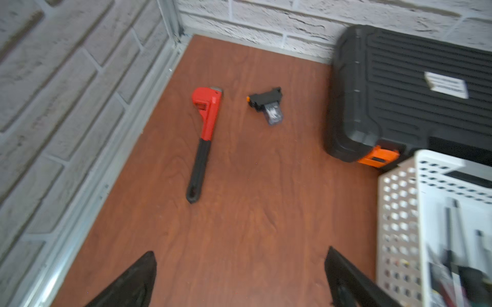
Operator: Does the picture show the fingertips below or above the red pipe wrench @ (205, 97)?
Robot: below
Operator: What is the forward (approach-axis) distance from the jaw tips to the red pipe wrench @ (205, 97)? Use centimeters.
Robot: 31.6 centimeters
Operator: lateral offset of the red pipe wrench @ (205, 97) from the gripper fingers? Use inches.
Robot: left: 2.8 inches
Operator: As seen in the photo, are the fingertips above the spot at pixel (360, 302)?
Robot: yes
